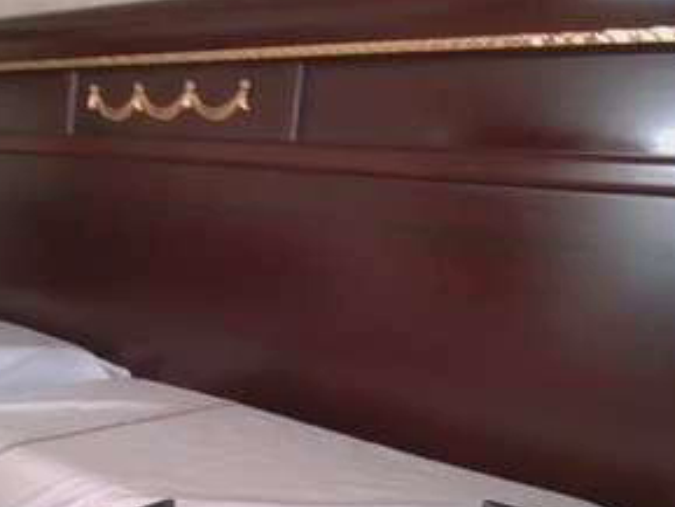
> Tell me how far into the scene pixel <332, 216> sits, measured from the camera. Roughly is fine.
About 1.10 m
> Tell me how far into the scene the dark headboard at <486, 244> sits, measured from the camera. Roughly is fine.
About 0.97 m
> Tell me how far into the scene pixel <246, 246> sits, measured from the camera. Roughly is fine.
About 1.18 m
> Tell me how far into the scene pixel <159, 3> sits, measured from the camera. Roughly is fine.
About 1.28 m
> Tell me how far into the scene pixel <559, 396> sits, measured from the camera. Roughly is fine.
About 0.91 m
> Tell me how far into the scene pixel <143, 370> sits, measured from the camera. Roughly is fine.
About 1.31 m
